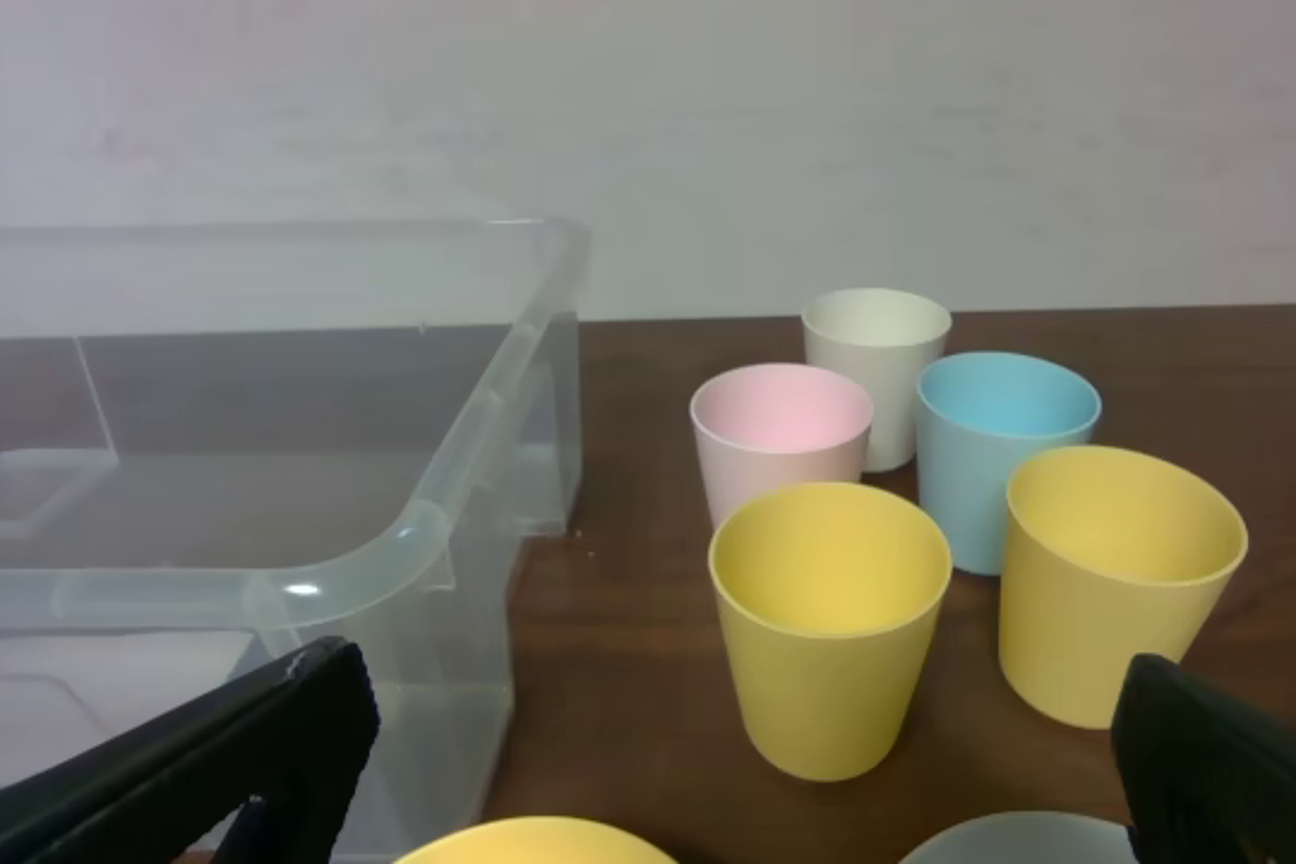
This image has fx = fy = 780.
**Can u tell how long the yellow cup located at 1126,548 is**
0.100 meters

**what is distance of the yellow cup located at 1126,548 to the camera**
0.297 meters

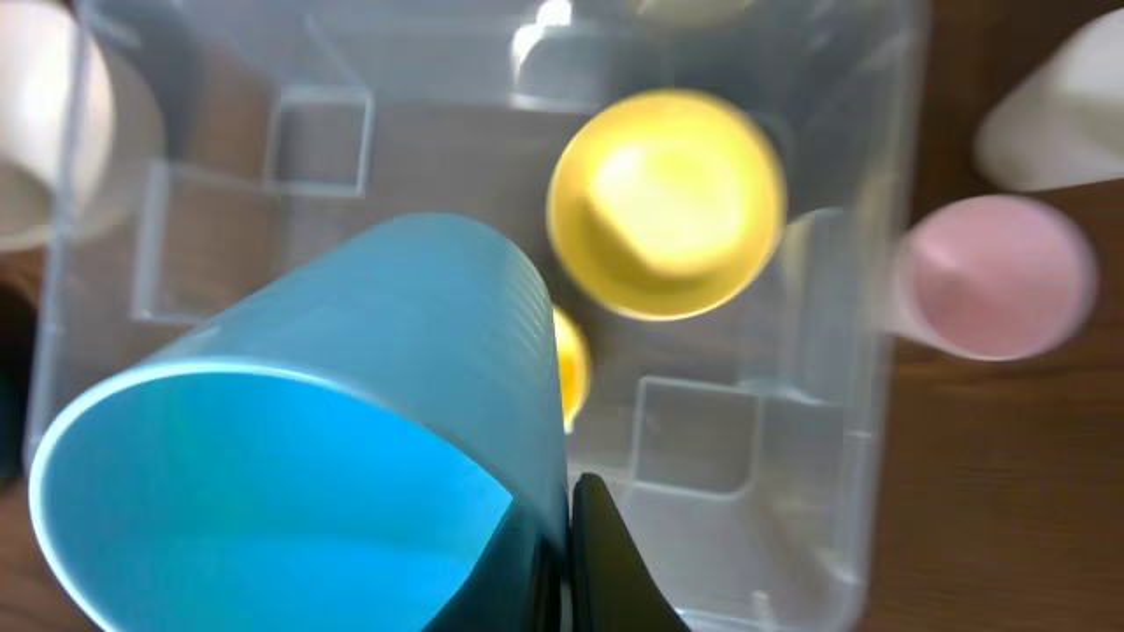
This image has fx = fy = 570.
**what is distance of the yellow bowl located at 664,199 to the camera**
0.331 meters

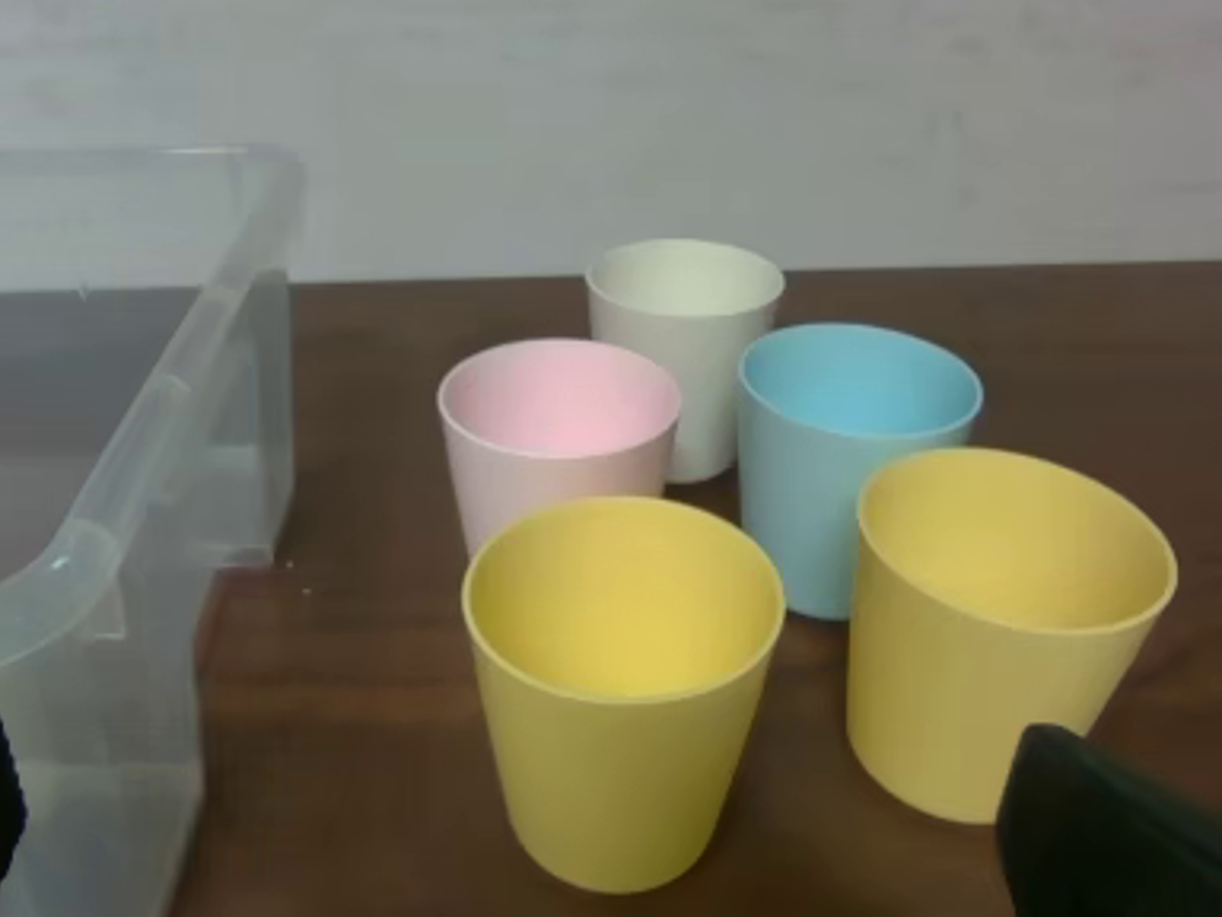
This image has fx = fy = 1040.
**what is distance of the yellow cup located at 618,593 to the camera**
0.283 meters

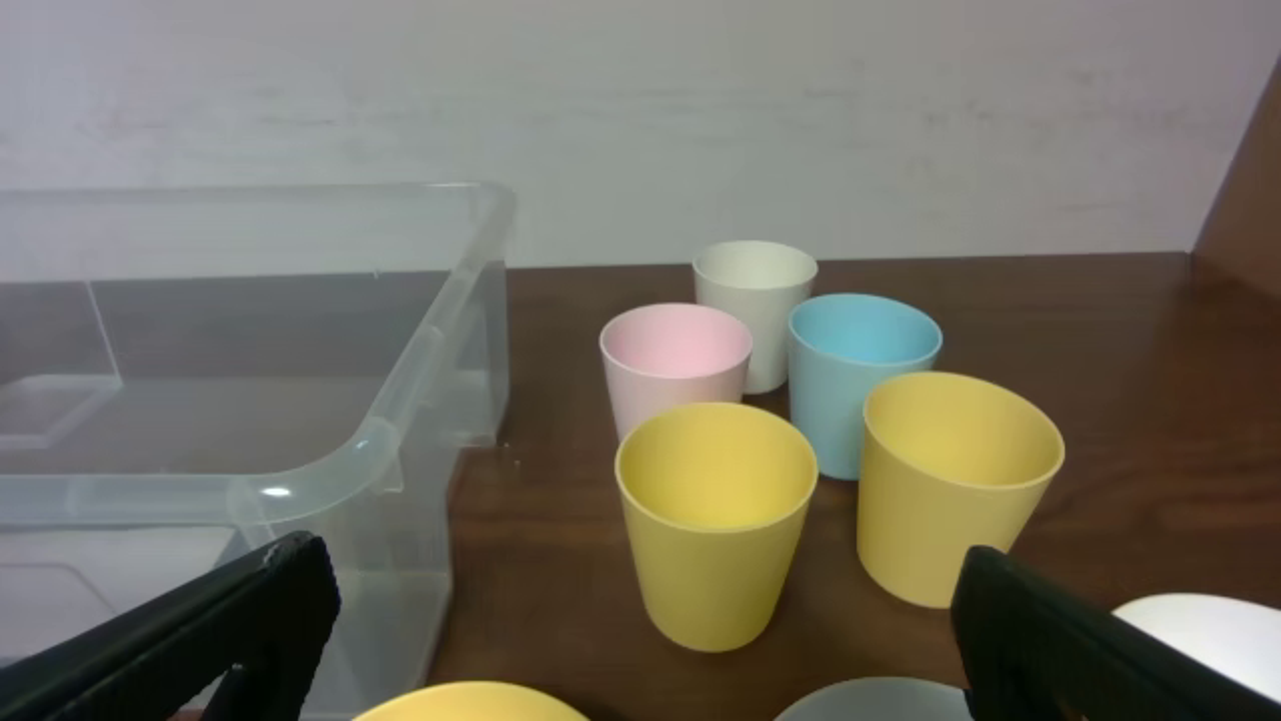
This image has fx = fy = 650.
**what is distance of the yellow cup located at 713,463 to the camera**
0.283 meters

